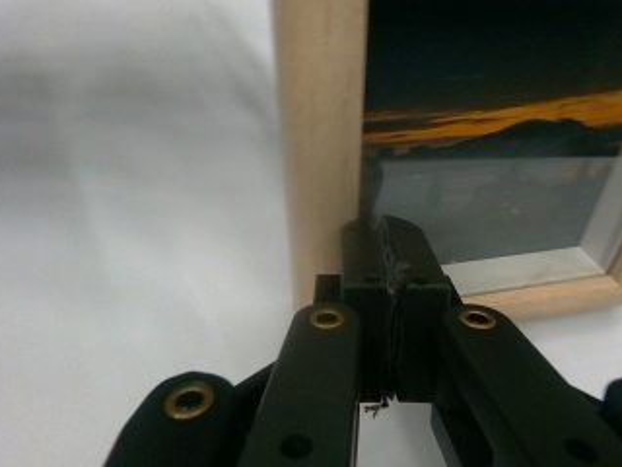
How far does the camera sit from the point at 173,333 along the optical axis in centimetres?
14.7

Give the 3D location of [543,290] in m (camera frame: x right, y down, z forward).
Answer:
(0.078, 0.019, 0.137)

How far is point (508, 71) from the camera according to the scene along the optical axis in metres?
0.107

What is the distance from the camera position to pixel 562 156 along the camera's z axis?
0.407 feet

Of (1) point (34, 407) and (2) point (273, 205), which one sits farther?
(2) point (273, 205)

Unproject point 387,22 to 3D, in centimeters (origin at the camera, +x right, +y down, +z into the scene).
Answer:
(1.6, -4.2, 8.4)

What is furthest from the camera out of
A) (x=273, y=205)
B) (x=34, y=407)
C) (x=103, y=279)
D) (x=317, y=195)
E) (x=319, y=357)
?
(x=273, y=205)

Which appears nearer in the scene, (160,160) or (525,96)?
(525,96)

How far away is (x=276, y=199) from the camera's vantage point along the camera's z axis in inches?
7.15

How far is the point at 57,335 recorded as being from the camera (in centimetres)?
14.7

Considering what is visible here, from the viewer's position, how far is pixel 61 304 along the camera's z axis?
0.503ft

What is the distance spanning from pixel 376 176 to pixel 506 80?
0.154ft

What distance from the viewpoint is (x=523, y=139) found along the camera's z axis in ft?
0.391

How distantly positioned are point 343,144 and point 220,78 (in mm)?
162

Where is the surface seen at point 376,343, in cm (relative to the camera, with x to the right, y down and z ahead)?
(1.2, 2.0, 7.8)

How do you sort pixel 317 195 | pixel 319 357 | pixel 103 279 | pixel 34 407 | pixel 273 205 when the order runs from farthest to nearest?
pixel 273 205, pixel 103 279, pixel 34 407, pixel 317 195, pixel 319 357

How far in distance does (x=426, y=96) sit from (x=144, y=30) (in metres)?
0.209

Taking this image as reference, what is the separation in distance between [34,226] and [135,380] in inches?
3.13

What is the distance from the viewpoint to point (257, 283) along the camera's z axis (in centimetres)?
15.9

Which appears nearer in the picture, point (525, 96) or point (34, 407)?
point (525, 96)

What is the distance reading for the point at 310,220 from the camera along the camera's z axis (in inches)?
3.83

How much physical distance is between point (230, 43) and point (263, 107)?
0.060m

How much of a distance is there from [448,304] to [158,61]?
0.723 ft
